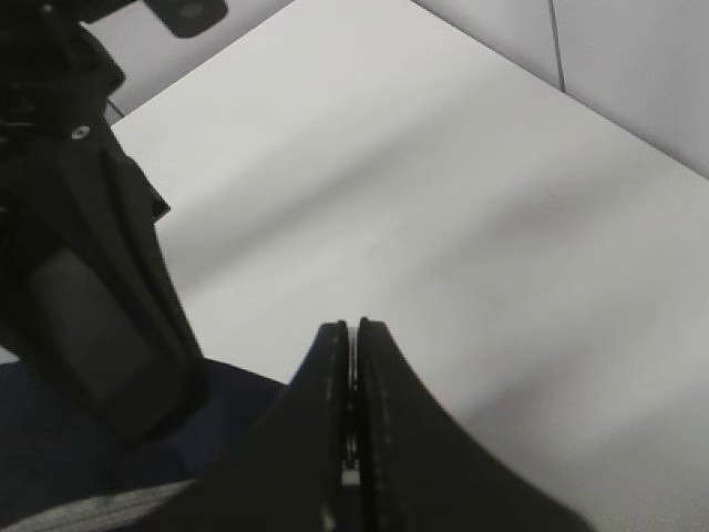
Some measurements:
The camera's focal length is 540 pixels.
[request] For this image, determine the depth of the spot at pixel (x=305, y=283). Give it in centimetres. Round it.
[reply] Maybe 41 cm.
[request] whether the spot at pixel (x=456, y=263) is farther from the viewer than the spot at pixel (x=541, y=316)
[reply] Yes.
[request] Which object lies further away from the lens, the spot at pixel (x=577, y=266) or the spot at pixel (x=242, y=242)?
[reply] That's the spot at pixel (x=242, y=242).
